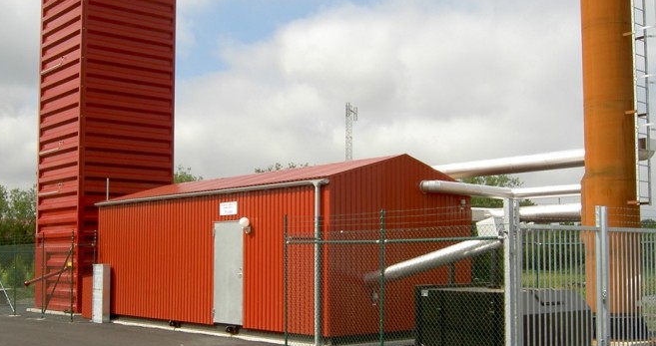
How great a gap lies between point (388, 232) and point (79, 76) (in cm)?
1087

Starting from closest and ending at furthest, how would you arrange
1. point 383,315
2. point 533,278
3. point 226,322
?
point 533,278
point 383,315
point 226,322

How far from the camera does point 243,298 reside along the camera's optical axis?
16441mm

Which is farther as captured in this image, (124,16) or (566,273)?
(124,16)

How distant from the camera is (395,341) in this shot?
50.0 ft

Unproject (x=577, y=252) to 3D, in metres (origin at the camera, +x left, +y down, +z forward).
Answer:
(-3.37, 1.08, 11.50)

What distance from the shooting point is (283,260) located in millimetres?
15667

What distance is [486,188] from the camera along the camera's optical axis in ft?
58.3

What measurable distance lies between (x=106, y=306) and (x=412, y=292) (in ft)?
28.0

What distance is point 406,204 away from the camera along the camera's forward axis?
16.2 metres

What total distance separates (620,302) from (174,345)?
7.82 m

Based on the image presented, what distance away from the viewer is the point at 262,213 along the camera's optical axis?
53.4 ft

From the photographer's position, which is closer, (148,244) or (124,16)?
(148,244)

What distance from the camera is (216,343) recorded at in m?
15.7

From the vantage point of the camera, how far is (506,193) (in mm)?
18608

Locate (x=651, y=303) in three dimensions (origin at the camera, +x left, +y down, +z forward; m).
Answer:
(-4.90, 1.98, 12.90)

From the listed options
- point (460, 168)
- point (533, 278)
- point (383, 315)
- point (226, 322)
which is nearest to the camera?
point (533, 278)

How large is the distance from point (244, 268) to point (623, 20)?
27.8ft

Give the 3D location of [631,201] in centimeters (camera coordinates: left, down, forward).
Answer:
(-547, 52, 1534)

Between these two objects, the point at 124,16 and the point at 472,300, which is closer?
the point at 472,300

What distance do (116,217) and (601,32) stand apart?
476 inches

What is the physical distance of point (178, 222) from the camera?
18.6 metres

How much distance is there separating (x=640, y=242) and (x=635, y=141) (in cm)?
332
